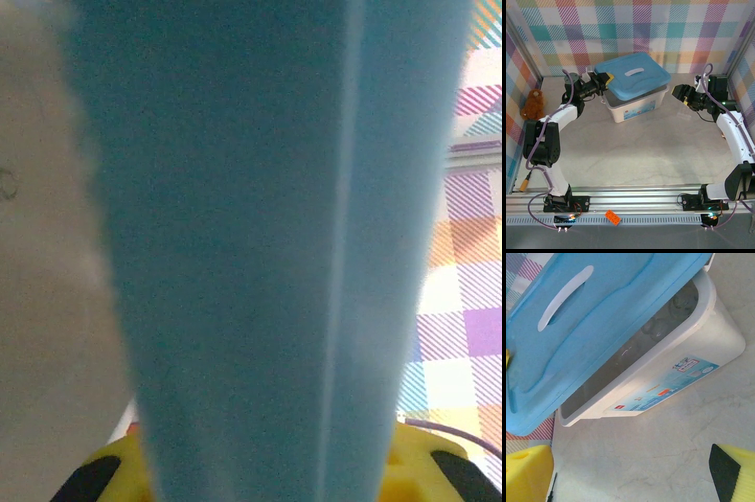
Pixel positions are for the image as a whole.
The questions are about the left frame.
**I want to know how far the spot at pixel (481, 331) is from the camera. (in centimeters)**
75.1

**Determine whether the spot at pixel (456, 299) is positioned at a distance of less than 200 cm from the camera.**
Yes

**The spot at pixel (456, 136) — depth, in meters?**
0.703

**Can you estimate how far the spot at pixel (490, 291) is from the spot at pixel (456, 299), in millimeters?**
65

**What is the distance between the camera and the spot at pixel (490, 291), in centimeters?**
75.9

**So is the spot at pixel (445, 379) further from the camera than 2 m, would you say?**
No

